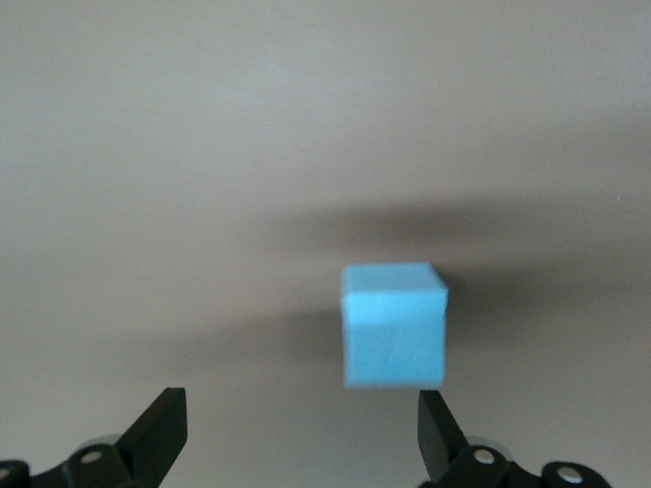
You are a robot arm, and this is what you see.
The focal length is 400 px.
(1) distance camera the blue block at 396,323
(Unit: m)
Solution: Approximately 0.222 metres.
(2) Is it the surface at 623,173 or the surface at 14,334 that's farther from the camera?
Solution: The surface at 14,334 is further away.
(3) Range to the surface at 125,90, in m?
Solution: Maybe 0.266 metres.
(4) how far apart the surface at 134,310 and the surface at 125,90
(Unit: m)
Solution: Roughly 0.163 metres.
(5) Find the distance between the surface at 134,310 and the camera. (Unit: m)
Solution: The surface at 134,310 sits about 0.309 metres away.
(6) camera to the surface at 82,184 distance pls
(Unit: m)
Solution: I'd estimate 0.284 metres.
(7) Can you tell how far the surface at 453,289 is from the camera, in m?
Solution: Depth: 0.291 metres.
